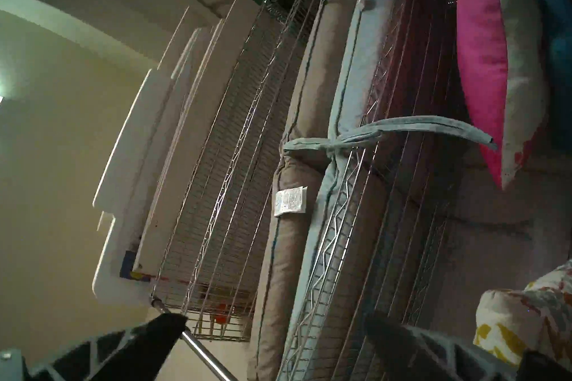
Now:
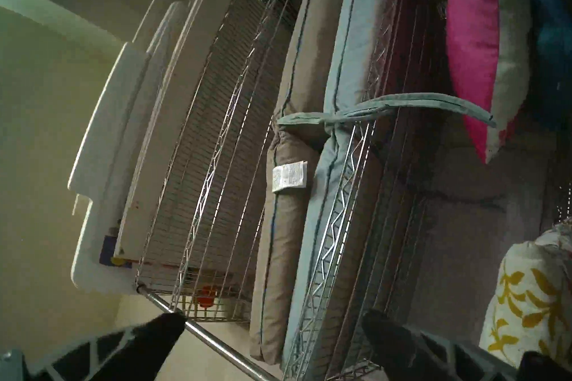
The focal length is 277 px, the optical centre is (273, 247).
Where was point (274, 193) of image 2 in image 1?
[276, 217]
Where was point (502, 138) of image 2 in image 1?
[518, 160]
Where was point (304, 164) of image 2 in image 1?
[303, 189]
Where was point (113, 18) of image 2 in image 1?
[146, 42]
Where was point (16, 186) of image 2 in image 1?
[54, 198]
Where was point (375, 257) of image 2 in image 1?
[381, 285]
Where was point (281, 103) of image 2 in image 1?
[288, 127]
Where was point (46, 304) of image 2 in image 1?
[77, 310]
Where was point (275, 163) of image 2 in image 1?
[279, 187]
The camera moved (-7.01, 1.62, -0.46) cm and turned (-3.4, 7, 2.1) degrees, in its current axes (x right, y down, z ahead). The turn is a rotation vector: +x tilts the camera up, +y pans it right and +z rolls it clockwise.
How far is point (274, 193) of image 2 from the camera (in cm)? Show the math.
In image 1: (276, 217)
Lens distortion: small
Corrected for the turn = (276, 217) rotated by (3.4, -7, -2.1) degrees = (240, 201)
Shift in x = 240 − 274 = -34 px
Pixels from centre = 240 − 273 = -33 px
Depth = (focal length × move right − pixels from centre × move ahead) / shift = (277 × (-7.01) − (-33) × (-0.46)) / (-34) = (-1941.77 − 15.18) / (-34) = -1956.95 / (-34) = 57.6 cm
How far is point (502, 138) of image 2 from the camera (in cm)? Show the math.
In image 1: (518, 160)
Lens distortion: too large to triangulate
Estimated depth ≈ 47.3 cm
